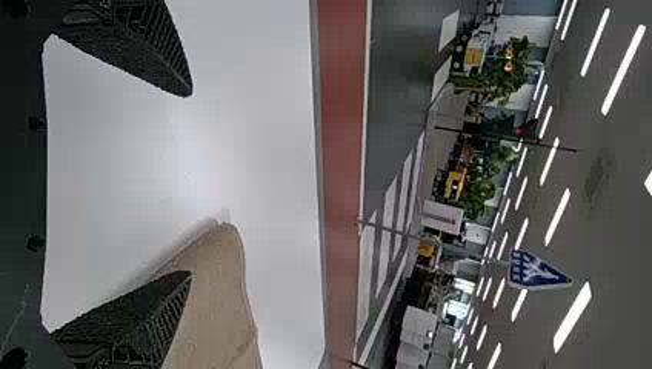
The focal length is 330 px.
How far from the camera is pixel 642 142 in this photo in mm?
3885

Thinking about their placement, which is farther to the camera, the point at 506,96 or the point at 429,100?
the point at 506,96

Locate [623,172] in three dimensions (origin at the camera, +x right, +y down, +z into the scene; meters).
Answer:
(3.706, -0.128, 4.109)

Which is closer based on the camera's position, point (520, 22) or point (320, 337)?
point (320, 337)

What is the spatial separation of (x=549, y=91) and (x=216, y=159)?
430.61 inches

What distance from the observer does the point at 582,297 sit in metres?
4.091

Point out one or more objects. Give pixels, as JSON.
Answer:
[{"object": "towel", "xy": [219, 299]}]

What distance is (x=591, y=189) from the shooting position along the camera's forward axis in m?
4.907

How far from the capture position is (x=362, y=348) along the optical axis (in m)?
5.436

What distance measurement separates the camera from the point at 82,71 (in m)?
0.213

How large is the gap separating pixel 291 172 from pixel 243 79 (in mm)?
171

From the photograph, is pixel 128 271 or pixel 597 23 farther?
pixel 597 23

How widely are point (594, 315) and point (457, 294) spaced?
23.113 feet

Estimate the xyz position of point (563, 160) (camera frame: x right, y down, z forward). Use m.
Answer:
(4.704, -0.447, 6.542)

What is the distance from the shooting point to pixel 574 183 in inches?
223.93

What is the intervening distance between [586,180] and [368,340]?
4.381 m

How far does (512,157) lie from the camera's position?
10.595 meters

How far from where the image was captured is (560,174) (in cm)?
653.6
